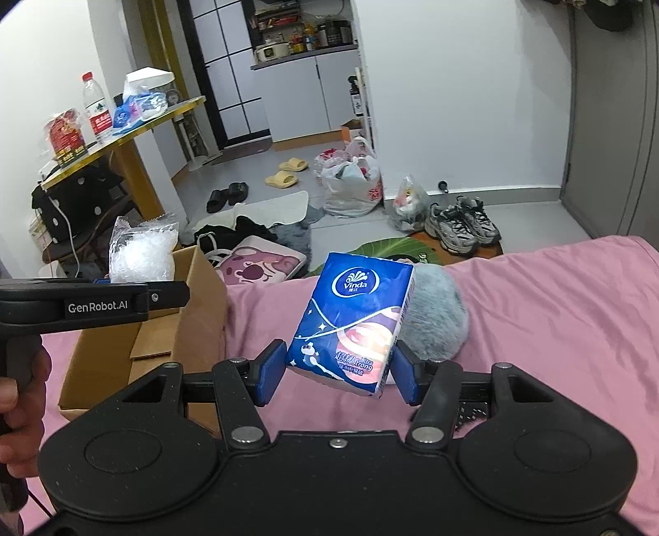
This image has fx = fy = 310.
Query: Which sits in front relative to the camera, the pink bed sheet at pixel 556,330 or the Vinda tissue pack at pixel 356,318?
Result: The Vinda tissue pack
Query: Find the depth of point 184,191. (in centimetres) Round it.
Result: Approx. 213 cm
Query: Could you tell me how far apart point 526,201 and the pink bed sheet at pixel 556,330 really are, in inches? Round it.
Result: Approx. 49 in
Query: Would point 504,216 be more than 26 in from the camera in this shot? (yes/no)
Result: Yes
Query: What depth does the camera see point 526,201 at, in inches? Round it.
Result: Approx. 49 in
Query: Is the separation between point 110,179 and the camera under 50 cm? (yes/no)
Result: No
